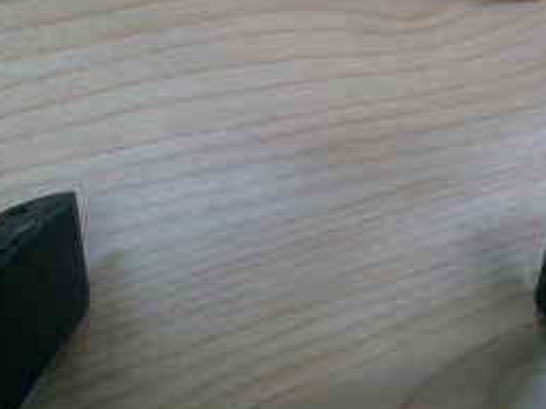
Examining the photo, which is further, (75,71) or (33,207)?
(75,71)

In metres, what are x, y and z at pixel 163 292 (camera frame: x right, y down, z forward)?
(-0.024, 0.019, 0.101)

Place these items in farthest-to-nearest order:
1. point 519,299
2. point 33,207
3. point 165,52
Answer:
1. point 165,52
2. point 519,299
3. point 33,207

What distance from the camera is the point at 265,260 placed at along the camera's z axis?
103 millimetres

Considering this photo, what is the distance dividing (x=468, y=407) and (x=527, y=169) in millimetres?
56

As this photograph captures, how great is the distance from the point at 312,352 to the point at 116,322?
0.042m

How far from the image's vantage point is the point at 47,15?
127mm

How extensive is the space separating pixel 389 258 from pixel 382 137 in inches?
1.18

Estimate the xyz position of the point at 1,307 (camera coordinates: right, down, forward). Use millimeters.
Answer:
(-38, 14, 64)

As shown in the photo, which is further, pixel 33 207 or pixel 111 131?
pixel 111 131

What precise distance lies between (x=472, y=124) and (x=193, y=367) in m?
0.087

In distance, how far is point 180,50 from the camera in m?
0.122

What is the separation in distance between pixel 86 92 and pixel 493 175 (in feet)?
0.336

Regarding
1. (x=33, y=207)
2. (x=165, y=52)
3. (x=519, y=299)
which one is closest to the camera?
(x=33, y=207)

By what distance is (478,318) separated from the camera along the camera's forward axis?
10.1cm

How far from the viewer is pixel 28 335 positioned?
0.231ft

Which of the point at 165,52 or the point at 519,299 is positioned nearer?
the point at 519,299

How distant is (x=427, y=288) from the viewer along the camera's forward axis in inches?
4.01

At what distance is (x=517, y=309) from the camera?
0.333 ft

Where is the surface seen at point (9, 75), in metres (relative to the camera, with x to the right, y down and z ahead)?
(-0.069, -0.034, 0.120)

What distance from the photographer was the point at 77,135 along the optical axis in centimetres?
11.3

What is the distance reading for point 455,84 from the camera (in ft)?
0.390

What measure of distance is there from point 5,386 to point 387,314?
0.235 feet
